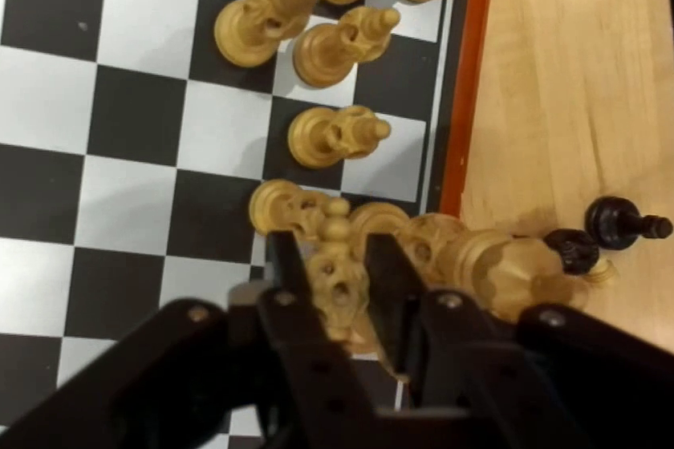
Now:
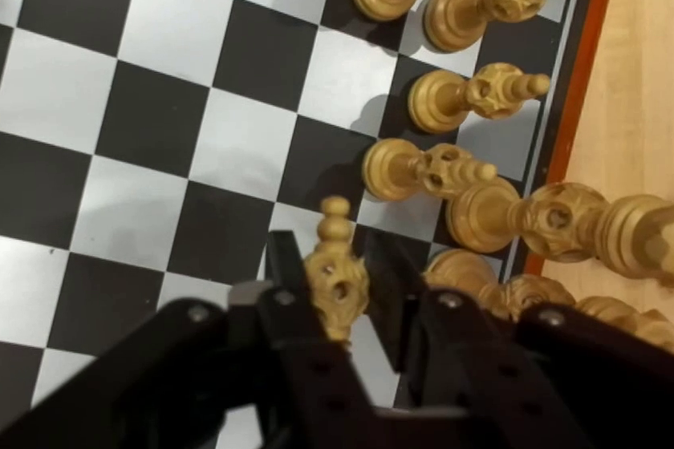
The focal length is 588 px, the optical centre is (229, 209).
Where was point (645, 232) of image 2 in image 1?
[480, 271]
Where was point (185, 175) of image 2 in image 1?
[71, 243]
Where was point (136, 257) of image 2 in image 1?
[31, 327]
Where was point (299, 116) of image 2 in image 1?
[179, 170]
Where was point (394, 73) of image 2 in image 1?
[270, 115]
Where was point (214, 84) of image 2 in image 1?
[89, 152]
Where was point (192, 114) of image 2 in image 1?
[71, 183]
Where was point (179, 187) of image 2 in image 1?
[66, 254]
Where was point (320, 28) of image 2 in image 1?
[189, 82]
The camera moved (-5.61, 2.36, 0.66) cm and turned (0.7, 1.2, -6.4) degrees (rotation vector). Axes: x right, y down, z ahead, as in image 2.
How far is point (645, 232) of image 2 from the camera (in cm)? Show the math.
Same point in image 1: (480, 271)
Lens distortion: small
Without the rotation = (480, 271) rotated by (-0.7, -1.2, 6.4) degrees = (457, 304)
Parallax in x = 457 - 645 = -188 px
Pixels from centre = 457 - 229 = 228 px
Depth = (focal length · move right - pixels from centre · move ahead) / parallax = (588 · (-5.61) - 228 · 0.66) / (-188) = (-3298.68 - 150.48) / (-188) = -3449.16 / (-188) = 18.3 cm
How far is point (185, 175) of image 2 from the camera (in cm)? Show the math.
Same point in image 1: (71, 243)
Lens distortion: small
Without the rotation = (71, 243) rotated by (-0.7, -1.2, 6.4) degrees = (54, 232)
Parallax in x = 54 - 185 = -131 px
Pixels from centre = 54 - 229 = -175 px
Depth = (focal length · move right - pixels from centre · move ahead) / parallax = (588 · (-5.61) - (-175) · 0.66) / (-131) = (-3298.68 - (-115.5)) / (-131) = -3183.18 / (-131) = 24.3 cm
